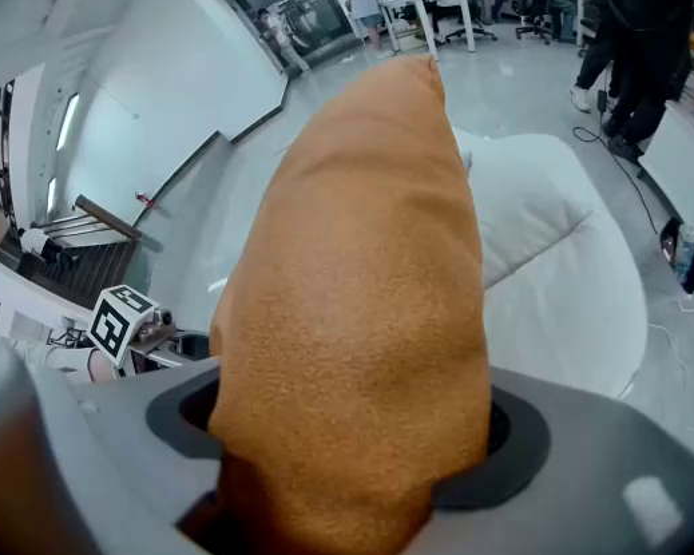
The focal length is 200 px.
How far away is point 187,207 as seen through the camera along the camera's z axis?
1918 mm

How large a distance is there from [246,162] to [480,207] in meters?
2.585

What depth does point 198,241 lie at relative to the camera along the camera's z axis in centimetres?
184.1

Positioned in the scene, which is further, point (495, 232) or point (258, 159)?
point (258, 159)

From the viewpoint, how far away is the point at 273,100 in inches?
87.76

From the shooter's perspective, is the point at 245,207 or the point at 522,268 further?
the point at 245,207

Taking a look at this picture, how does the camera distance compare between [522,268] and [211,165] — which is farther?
[211,165]

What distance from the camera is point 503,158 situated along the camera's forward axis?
245 mm

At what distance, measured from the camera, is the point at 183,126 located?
2123 mm

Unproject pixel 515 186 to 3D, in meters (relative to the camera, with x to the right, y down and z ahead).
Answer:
(0.242, -0.124, 0.223)

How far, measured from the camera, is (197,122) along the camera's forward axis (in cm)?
214.8

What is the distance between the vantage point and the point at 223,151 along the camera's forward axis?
248.0 centimetres

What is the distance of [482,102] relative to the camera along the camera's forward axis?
0.920 metres

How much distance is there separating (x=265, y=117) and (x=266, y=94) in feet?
1.139

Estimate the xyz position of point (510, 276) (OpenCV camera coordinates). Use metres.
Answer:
(0.248, 0.002, 0.262)

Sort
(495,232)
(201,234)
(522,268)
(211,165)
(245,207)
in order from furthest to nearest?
(211,165) > (201,234) > (245,207) > (495,232) > (522,268)

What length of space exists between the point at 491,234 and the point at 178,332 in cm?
50.1

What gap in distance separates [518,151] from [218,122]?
3.743m

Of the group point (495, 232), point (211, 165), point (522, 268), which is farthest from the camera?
point (211, 165)

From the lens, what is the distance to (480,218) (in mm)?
295

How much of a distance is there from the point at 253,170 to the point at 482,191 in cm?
219.9

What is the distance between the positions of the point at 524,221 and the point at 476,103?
1434 mm

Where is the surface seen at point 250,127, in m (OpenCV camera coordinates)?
(-1.507, -2.323, 2.481)
